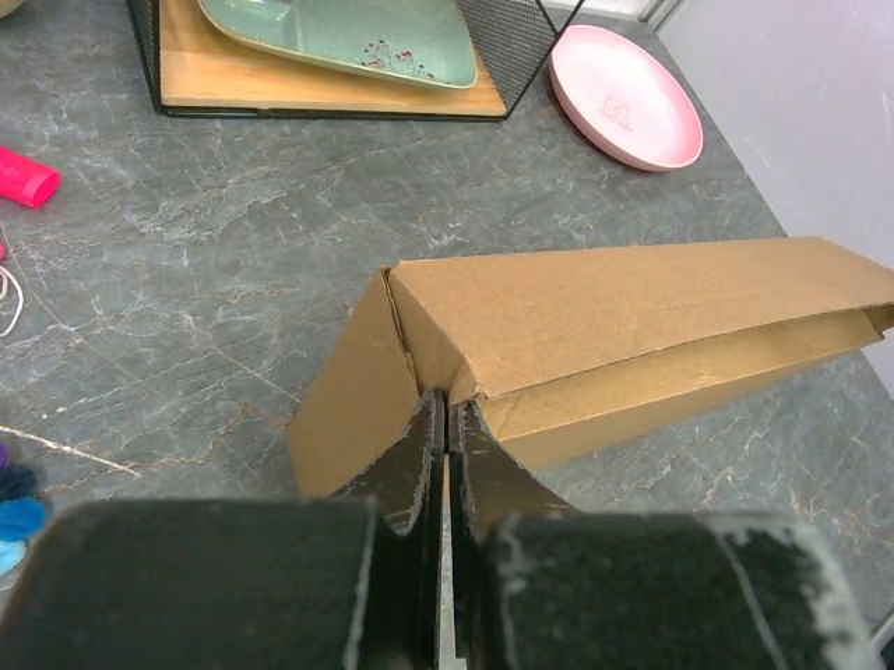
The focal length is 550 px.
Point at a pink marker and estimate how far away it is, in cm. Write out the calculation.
Pixel: (30, 182)
Edge pixels: (14, 200), (32, 159)
Size in the image = sqrt((32 - 14)^2 + (200 - 159)^2) = 45 px
Actual size: about 2.5 cm
Distance = focal length * actual size / size in the image = 550 * 2.5 / 45 = 30.6 cm
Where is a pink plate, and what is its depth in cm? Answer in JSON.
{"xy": [616, 91], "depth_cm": 61.4}
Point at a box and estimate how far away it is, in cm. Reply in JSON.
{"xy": [584, 349], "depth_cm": 15.9}
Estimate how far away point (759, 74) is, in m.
0.677
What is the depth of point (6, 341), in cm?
27.2
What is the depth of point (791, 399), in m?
0.519
